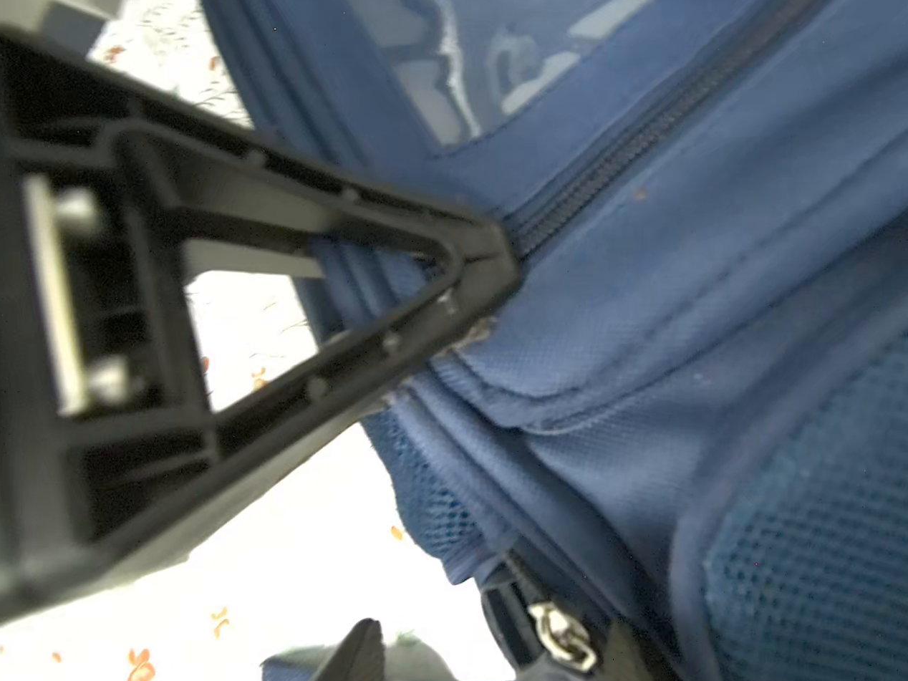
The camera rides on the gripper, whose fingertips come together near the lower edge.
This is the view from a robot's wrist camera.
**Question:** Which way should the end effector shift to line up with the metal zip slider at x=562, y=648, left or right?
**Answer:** right

